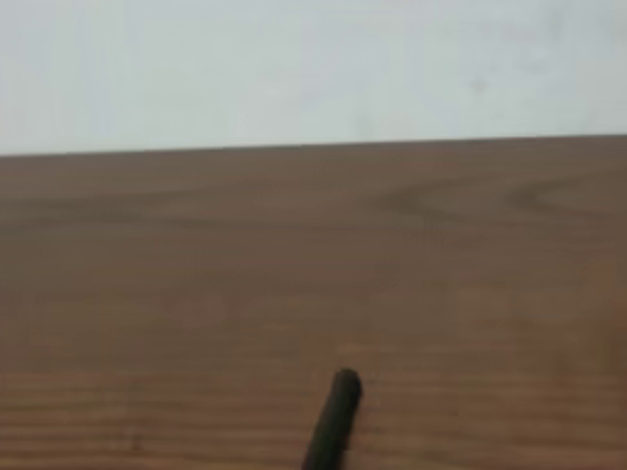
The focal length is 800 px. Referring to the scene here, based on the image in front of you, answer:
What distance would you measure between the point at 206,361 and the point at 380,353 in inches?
3.44

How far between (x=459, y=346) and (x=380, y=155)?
249 mm

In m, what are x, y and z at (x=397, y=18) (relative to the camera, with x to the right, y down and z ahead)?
(0.062, -0.156, 0.579)

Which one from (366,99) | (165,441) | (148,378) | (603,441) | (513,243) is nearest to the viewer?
(603,441)

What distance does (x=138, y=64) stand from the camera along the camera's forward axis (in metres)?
0.634

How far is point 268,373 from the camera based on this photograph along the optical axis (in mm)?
398

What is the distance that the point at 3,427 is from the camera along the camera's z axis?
390mm

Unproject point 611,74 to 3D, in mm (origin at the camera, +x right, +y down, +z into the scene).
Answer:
(222, -121, 570)

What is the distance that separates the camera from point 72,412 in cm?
39.4

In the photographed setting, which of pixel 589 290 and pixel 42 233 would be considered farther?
pixel 42 233

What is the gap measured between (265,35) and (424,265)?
236 millimetres

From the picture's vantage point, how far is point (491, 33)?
1.874 ft

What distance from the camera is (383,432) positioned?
0.349m

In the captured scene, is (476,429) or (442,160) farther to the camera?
(442,160)

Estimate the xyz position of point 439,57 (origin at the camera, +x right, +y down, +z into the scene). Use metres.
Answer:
(0.094, -0.131, 0.588)

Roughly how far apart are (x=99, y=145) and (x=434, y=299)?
1.148ft

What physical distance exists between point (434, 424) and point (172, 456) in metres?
0.114

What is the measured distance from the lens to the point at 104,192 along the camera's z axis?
609 mm

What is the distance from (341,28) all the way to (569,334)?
0.994 ft

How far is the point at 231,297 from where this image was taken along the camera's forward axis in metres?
0.464

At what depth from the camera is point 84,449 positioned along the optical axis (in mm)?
370

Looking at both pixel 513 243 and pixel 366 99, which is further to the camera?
pixel 366 99

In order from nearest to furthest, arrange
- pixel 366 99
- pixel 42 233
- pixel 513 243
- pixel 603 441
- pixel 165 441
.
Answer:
pixel 603 441 < pixel 165 441 < pixel 513 243 < pixel 42 233 < pixel 366 99
